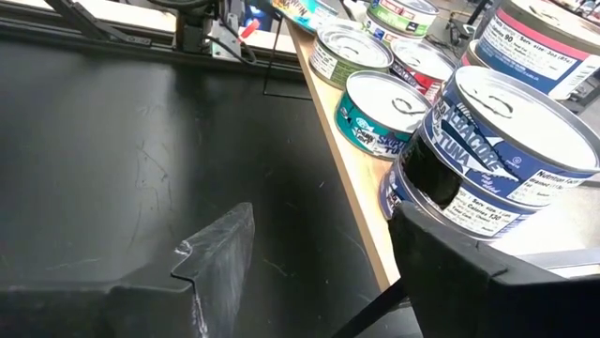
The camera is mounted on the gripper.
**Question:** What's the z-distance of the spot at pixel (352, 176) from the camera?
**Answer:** 23.3 centimeters

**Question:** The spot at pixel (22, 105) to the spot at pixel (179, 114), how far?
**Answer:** 18.2 centimeters

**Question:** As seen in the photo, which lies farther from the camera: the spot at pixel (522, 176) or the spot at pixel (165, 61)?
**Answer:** The spot at pixel (165, 61)

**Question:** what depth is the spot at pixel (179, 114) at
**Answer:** 43.8 centimeters

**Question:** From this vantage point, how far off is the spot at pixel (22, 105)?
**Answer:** 37.3 centimeters

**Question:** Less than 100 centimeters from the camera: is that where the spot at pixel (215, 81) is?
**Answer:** Yep

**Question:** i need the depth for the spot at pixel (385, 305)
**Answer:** 18.0 centimeters

